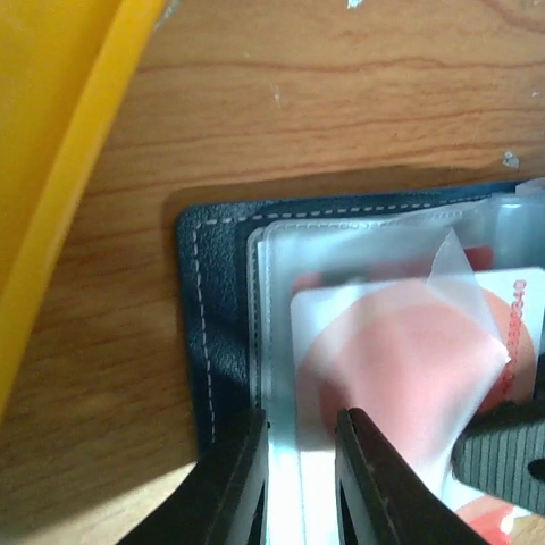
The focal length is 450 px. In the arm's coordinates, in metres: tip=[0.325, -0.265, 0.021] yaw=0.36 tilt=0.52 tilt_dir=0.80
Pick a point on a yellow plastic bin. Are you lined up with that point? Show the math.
Yellow plastic bin: pixel (33, 73)
Going straight down, the gripper lands at: (300, 436)
Offset right in the picture ≈ -0.042 m
Offset up in the picture ≈ 0.070 m
Picture right, in the arm's axes = (cos(yaw), sin(yaw)) = (cos(0.36), sin(0.36)) = (0.936, 0.352)
Picture up, in the arm's axes = (-sin(yaw), cos(yaw)) = (-0.352, 0.936)
Move = offset right × picture right + offset up × picture up = -0.042 × (0.936, 0.352) + 0.070 × (-0.352, 0.936) = (-0.064, 0.051) m
Goal = tip + move = (0.325, -0.265) + (-0.064, 0.051) = (0.261, -0.214) m
Distance to move = √((-0.064)² + 0.051²) = 0.082 m
Lined up (within 0.02 m)? 0.082 ≥ 0.02, so no
